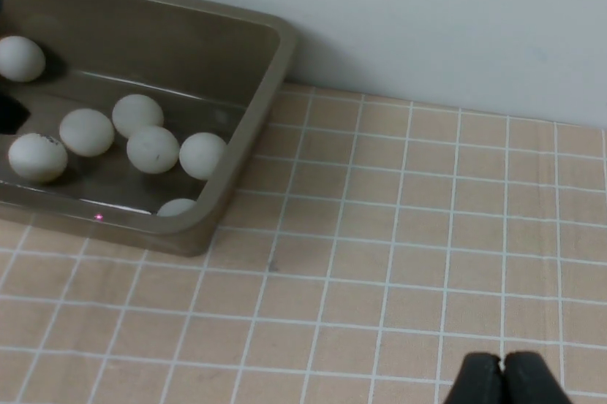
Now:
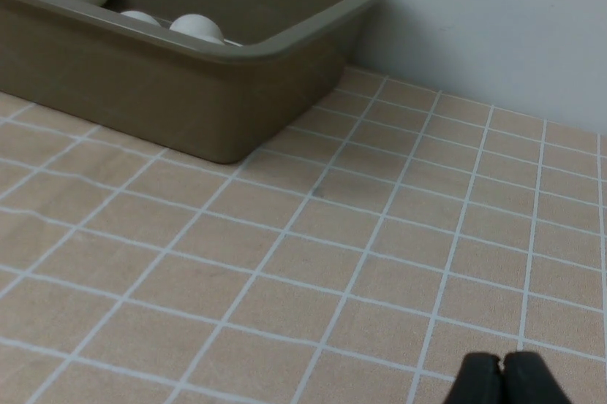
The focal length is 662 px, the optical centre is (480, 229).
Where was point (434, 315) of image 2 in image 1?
[374, 375]
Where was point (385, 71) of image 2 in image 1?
[309, 84]
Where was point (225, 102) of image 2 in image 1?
[183, 238]
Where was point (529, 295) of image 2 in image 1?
[443, 336]
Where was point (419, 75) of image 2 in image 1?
[341, 83]
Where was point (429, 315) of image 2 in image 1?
[370, 377]
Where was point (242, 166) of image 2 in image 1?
[209, 253]
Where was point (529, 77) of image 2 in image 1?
[439, 78]
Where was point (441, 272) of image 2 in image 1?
[376, 329]
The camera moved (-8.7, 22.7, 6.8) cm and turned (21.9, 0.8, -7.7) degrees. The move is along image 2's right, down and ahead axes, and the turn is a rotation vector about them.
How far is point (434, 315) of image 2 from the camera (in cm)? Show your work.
Match in image 1: (374, 375)
Lens distortion: small
With the camera's turn undone = (374, 375) rotated by (-21.9, -0.8, 7.7) degrees = (304, 660)
Shift in y = 660 - 315 = 345 px
Pixels from centre = 660 - 229 = 431 px
Depth = (focal length * move down - pixels from centre * move ahead) / shift = (662 * 22.7 - 431 * 6.8) / 345 = (15027.4 - 2930.8) / 345 = 12096.6 / 345 = 35.1 cm
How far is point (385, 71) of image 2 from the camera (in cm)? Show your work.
Match in image 1: (309, 84)
Lens distortion: small
With the camera's turn undone = (309, 84) rotated by (-21.9, -0.8, 7.7) degrees = (306, 317)
Shift in y = 317 - 71 = 246 px
Pixels from centre = 317 - 229 = 88 px
Depth = (focal length * move down - pixels from centre * move ahead) / shift = (662 * 22.7 - 88 * 6.8) / 246 = (15027.4 - 598.4) / 246 = 14429 / 246 = 58.7 cm
